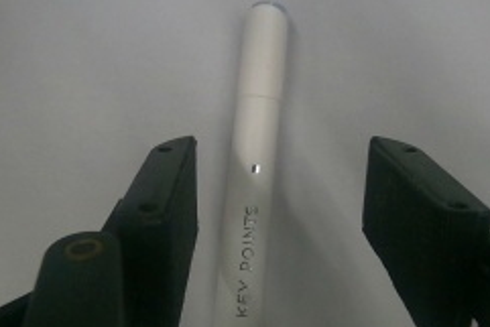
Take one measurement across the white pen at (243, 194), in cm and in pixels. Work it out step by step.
Physical size ≈ 1.2 cm
Edges: (226, 193), (271, 197)
Size in the image = √((271 - 226)² + (197 - 193)²) = 45 px
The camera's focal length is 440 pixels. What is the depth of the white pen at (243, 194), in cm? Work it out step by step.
Depth = focal length · physical size / size in the image = 440 · 1.2 / 45 = 11.7 cm
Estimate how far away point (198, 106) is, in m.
0.134
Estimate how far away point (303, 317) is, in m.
0.125
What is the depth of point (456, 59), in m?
0.133
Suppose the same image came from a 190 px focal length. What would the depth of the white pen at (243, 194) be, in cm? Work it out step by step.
Depth = focal length · physical size / size in the image = 190 · 1.2 / 45 = 5.1 cm
